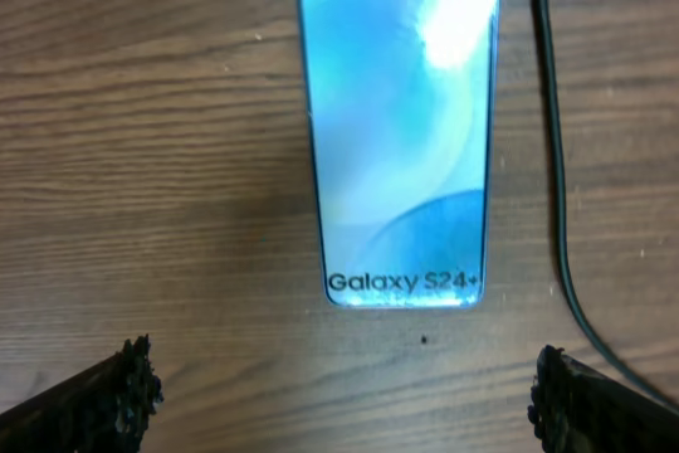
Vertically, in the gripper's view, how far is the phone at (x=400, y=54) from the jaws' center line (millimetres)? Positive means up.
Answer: 63
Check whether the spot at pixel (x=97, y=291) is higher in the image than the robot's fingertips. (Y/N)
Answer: Y
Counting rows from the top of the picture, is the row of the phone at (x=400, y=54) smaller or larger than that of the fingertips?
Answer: smaller
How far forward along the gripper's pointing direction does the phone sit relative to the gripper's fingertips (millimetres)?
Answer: 101
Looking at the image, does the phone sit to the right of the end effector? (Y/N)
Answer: Y
